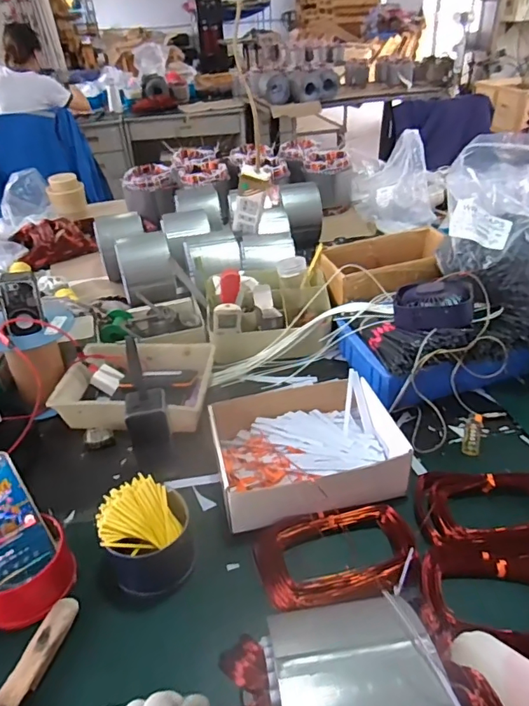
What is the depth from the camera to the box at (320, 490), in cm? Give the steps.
Edge pixels: (222, 491), (412, 448)
Physical size across the line of sight ≈ 27.2 cm
Apparent size = √((412 - 222)² + (491 - 448)²) = 195 px
Focal length ≈ 480 px
Depth = focal length · physical size / apparent size = 480 · 27.2 / 195 = 67.0 cm
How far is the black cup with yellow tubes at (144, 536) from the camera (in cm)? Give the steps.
Edge pixels: (144, 474), (144, 598)
Physical size across the line of sight ≈ 14.6 cm
Apparent size = 598 - 474 = 124 px
Depth = focal length · physical size / apparent size = 480 · 14.6 / 124 = 56.5 cm
